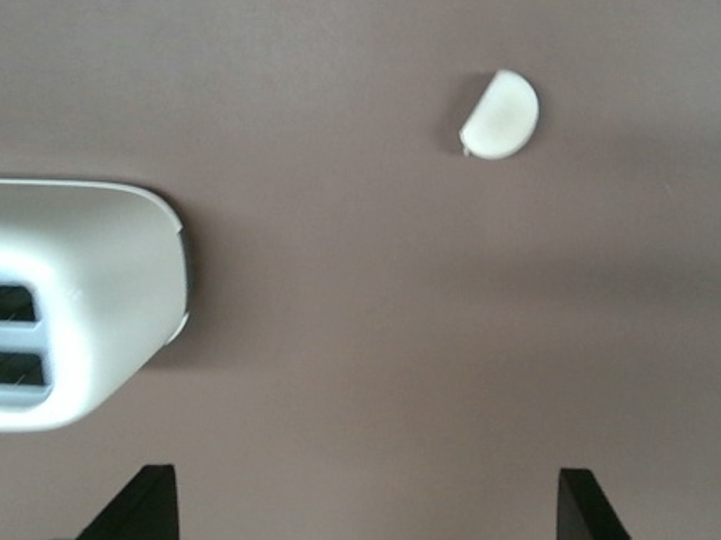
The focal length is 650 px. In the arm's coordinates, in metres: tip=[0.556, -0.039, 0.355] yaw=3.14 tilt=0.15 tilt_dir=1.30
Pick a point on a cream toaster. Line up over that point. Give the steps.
Cream toaster: at (19, 297)
Going straight down, the gripper lands at: (412, 236)
Offset right in the picture ≈ -0.234 m
Offset up in the picture ≈ -0.007 m
Picture right, in the arm's axes = (cos(yaw), sin(yaw)) = (cos(3.14), sin(3.14)) = (-1.000, 0.002)
Picture up, in the arm's axes = (-sin(yaw), cos(yaw)) = (-0.002, -1.000)
Move = offset right × picture right + offset up × picture up = -0.234 × (-1.000, 0.002) + (-0.007) × (-0.002, -1.000) = (0.234, 0.007) m
Target = tip + move = (0.556, -0.039) + (0.234, 0.007) = (0.790, -0.032) m
Distance to move = √(0.234² + 0.007²) = 0.234 m
Lined up before moving (within 0.02 m)? 0.234 ≥ 0.02, so no
